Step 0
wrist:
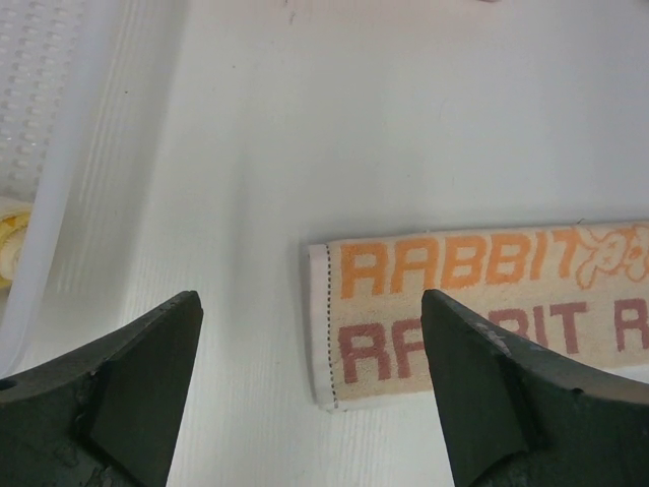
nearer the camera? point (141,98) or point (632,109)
point (141,98)
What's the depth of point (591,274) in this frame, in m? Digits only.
0.365
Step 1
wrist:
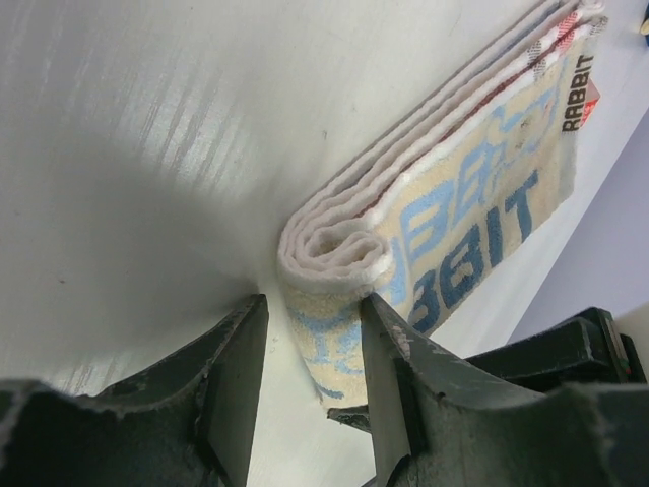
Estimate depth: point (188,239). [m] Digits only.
0.116
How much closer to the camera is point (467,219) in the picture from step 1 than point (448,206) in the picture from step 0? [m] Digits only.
0.131
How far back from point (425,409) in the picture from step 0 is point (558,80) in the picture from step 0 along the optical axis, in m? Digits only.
0.061
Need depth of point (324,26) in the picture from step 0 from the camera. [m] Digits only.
0.349
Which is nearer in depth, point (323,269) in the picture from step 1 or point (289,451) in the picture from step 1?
point (323,269) in the picture from step 1
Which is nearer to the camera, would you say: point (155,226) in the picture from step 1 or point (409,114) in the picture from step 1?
point (155,226) in the picture from step 1
